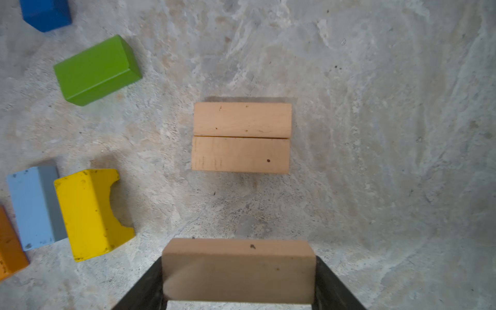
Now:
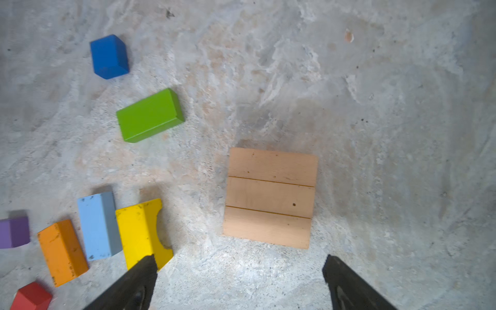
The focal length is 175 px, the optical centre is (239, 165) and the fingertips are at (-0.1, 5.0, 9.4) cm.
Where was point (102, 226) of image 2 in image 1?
[41, 205]
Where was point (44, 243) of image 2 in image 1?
out of view
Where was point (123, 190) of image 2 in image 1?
[70, 163]
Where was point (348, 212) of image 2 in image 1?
[327, 166]
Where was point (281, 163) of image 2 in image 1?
[252, 115]
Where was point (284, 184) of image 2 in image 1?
[256, 139]
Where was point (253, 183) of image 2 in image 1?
[221, 141]
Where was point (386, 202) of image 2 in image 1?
[364, 152]
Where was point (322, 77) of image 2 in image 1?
[292, 22]
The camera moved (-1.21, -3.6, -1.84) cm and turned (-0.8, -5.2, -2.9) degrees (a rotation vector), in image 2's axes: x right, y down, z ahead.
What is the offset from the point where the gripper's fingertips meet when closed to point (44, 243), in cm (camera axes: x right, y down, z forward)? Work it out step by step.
In image 1: out of view, so can't triangulate
Estimated depth ≈ 18.8 cm
Right of the camera ≈ -21.2 cm
Down from the camera ≈ 7.8 cm
From the fingertips = (right, down, depth) - fingertips = (-21.2, 7.8, 18.8) - (-0.1, 5.0, 9.4) = (-21.1, 2.8, 9.4) cm
Between the fingers? no
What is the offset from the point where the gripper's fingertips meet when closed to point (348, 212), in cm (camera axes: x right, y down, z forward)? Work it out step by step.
In image 1: (327, 166)
Lens distortion: small
Corrected for the turn = (327, 166) rotated by (0.8, 5.2, 2.9) degrees = (348, 169)
Parallax in y = 169 - 212 = -43 px
Pixels from centre = 169 - 165 = 4 px
Depth = (focal length · move down - pixels from centre · move ahead) / parallax = (175 · (-3.6) - 4 · (-1.84)) / (-43) = (-630 - (-7.36)) / (-43) = -622.64 / (-43) = 14.5 cm
Right of the camera ≈ 9.1 cm
Down from the camera ≈ 3.6 cm
From the fingertips = (right, down, depth) - fingertips = (9.1, 3.6, 14.5) - (-0.1, 5.0, 9.4) = (9.2, -1.4, 5.1) cm
Between the fingers? no
